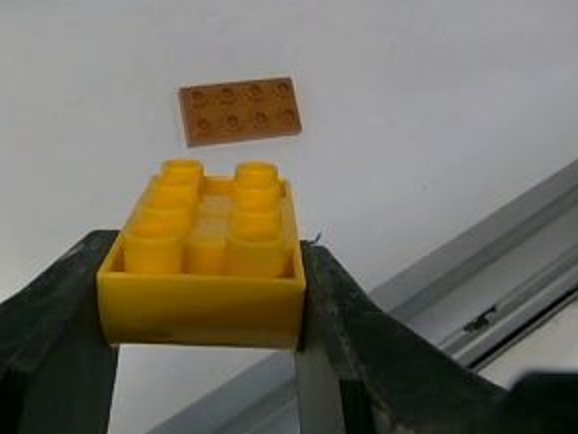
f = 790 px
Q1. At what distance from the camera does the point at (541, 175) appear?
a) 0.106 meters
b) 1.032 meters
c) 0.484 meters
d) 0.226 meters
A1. c

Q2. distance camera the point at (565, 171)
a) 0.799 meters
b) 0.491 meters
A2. b

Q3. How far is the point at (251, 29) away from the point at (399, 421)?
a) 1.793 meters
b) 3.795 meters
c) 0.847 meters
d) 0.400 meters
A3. d

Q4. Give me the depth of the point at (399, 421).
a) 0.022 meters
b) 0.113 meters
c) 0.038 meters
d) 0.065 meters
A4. d

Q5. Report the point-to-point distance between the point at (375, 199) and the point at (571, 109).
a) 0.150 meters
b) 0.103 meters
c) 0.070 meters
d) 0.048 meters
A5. a

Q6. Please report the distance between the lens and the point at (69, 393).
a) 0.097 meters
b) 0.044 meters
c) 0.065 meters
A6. a

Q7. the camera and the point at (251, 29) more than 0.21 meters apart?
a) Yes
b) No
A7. a

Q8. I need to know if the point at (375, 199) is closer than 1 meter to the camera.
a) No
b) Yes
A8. b

